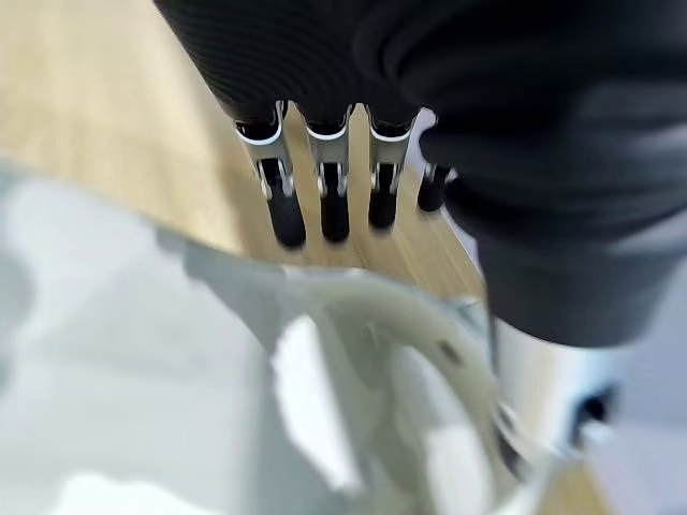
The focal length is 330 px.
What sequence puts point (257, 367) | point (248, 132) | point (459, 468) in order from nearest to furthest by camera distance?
point (248, 132), point (459, 468), point (257, 367)

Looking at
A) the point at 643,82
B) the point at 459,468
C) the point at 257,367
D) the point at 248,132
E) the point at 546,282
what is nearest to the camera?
the point at 643,82

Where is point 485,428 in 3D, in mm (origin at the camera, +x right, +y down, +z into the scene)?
(64, 73, 161)

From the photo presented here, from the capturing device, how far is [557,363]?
7.3 cm

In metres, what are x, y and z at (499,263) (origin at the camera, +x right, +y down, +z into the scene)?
(0.030, -0.003, 0.069)

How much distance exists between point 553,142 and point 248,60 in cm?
6.5

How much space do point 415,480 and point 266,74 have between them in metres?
0.183

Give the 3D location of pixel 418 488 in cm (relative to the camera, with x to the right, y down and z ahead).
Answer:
(3.4, 10.6, 16.8)

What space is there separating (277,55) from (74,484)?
19.7cm

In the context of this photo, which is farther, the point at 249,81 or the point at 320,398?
the point at 320,398

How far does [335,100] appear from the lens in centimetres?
8.5

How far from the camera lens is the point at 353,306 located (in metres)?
0.189

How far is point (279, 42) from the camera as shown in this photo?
0.069 metres

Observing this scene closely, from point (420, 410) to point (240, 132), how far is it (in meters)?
0.154

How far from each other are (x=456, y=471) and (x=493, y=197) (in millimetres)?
148

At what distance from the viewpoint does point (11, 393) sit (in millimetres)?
165

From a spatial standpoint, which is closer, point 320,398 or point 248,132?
point 248,132

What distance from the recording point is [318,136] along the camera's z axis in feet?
0.466

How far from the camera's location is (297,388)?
0.181m

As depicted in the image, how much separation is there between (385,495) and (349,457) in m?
0.025

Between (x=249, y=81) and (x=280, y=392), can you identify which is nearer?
(x=249, y=81)

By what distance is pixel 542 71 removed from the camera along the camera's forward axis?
0.148ft

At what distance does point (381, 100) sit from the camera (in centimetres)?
8.6
